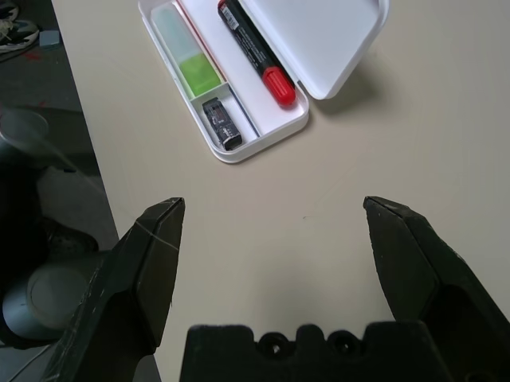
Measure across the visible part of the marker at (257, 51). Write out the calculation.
Physical size: about 1.9 cm
Edges: (249, 57), (267, 45)
Size in pixels = sqrt((267 - 249)^2 + (57 - 45)^2) = 22 px
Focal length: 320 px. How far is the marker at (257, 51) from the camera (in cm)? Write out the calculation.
Depth = focal length * physical size / size in pixels = 320 * 1.9 / 22 = 27.6 cm
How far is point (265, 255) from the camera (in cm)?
22.5
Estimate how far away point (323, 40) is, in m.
0.229
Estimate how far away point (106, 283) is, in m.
0.075
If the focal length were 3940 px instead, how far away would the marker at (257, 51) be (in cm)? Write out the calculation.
Depth = focal length * physical size / size in pixels = 3940 * 1.9 / 22 = 340.3 cm
